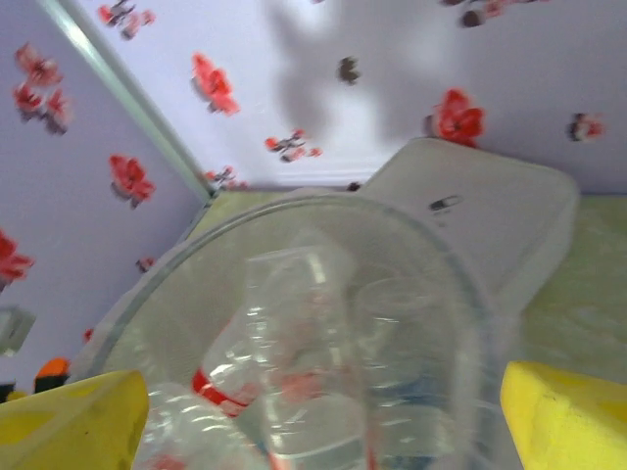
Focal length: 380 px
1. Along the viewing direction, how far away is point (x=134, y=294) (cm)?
Point (x=134, y=294) sits 29.4 cm from the camera.
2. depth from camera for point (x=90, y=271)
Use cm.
Point (x=90, y=271) is at a depth of 74.3 cm.
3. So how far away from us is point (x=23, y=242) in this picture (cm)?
The camera is separated from point (x=23, y=242) by 64.6 cm.
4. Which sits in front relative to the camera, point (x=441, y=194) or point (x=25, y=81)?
Comparing how far point (x=441, y=194) and point (x=25, y=81) are from the camera, the nearer is point (x=441, y=194).
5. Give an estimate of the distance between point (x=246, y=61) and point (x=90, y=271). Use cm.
The direct distance between point (x=246, y=61) and point (x=90, y=271) works out to 50.0 cm.
